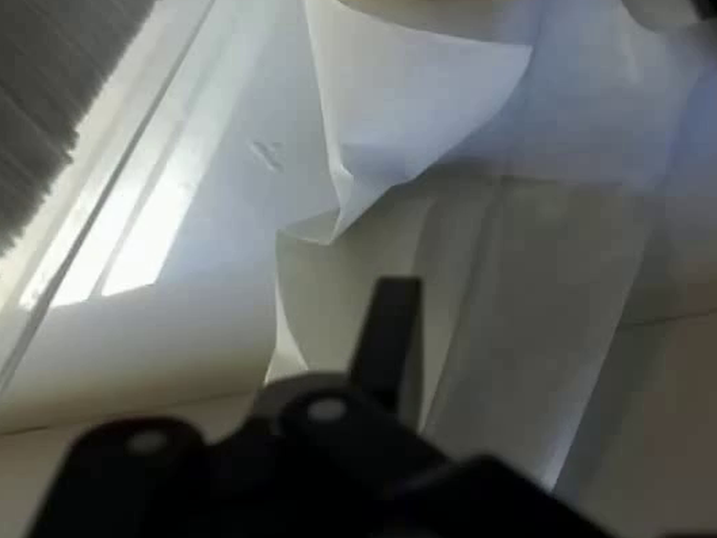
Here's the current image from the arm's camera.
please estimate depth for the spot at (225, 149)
approximately 0.399 meters
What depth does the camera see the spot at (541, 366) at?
approximately 0.357 meters
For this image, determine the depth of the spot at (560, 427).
approximately 0.359 meters
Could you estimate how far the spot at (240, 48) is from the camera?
approximately 0.352 meters
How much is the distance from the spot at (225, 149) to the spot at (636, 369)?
approximately 0.192 meters
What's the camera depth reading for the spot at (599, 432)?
approximately 0.405 meters
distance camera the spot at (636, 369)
approximately 0.413 meters
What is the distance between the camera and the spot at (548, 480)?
approximately 0.362 meters
